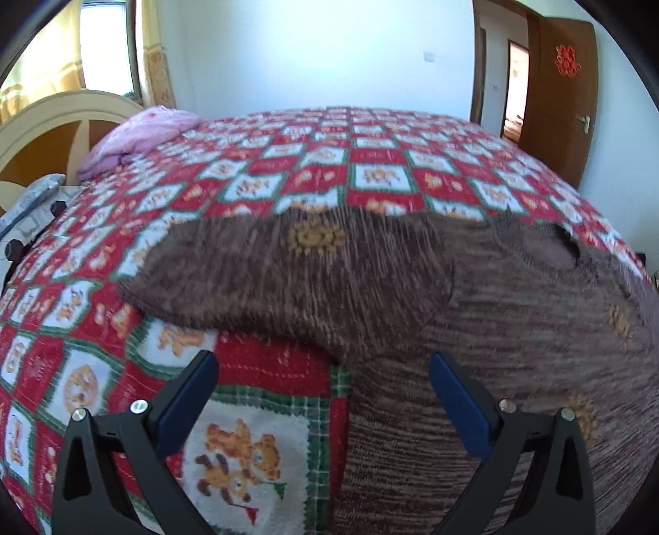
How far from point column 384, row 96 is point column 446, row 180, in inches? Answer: 76.2 inches
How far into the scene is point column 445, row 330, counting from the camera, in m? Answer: 0.150 meters
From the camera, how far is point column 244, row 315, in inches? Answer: 6.4 inches
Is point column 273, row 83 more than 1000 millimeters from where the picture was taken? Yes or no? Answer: Yes
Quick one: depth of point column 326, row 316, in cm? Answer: 16.5 centimeters
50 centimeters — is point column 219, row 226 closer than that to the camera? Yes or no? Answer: Yes
